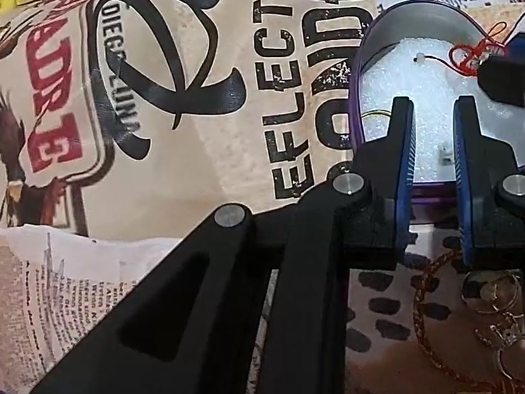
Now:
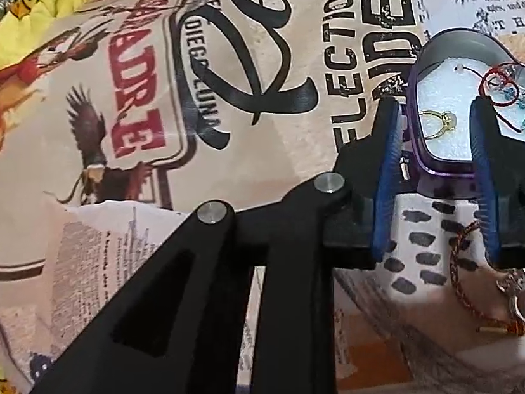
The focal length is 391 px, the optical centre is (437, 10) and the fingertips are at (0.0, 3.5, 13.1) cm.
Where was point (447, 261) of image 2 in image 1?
[410, 310]
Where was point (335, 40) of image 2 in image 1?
[268, 20]
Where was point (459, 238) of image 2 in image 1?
[424, 276]
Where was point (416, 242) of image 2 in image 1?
[369, 285]
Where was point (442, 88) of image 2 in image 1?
[397, 79]
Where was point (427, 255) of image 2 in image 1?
[383, 301]
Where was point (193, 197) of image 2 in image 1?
[109, 220]
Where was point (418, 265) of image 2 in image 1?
[373, 314]
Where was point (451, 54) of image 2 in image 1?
[409, 33]
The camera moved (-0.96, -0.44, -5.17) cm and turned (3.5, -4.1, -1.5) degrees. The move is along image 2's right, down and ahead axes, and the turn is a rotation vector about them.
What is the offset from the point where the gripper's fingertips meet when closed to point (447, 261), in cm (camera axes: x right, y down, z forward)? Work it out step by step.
Same point in image 1: (410, 310)
Lens distortion: too large to triangulate
Estimated depth ≈ 15.5 cm
Right of the camera ≈ 0.5 cm
Down from the camera ≈ 11.7 cm
From the fingertips = (right, down, depth) − fingertips = (0.5, 11.7, 15.5) − (0.0, 3.5, 13.1) = (0.5, 8.2, 2.4) cm
Between the fingers? no
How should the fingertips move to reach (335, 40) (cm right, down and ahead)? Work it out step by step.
Same point in image 1: (268, 20)
Lens distortion: too large to triangulate
Estimated depth ≈ 25.3 cm
Right of the camera ≈ -6.8 cm
Down from the camera ≈ 2.0 cm
From the fingertips = (right, down, depth) − fingertips = (-6.8, 2.0, 25.3) − (0.0, 3.5, 13.1) = (-6.8, -1.5, 12.2) cm
Between the fingers? no
